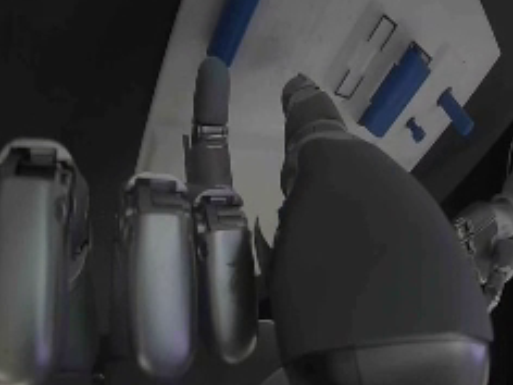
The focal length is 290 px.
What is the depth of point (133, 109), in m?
0.162
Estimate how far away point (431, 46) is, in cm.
22.5
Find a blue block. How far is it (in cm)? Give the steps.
Pixel: (411, 70)
Opposite edges: (368, 128), (424, 53)
Apparent size = √((424 − 368)² + (128 − 53)²) = 94 px
True size ≈ 6.2 cm
Distance = focal length × true size / apparent size = 290 × 6.2 / 94 = 19.1 cm
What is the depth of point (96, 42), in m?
0.128
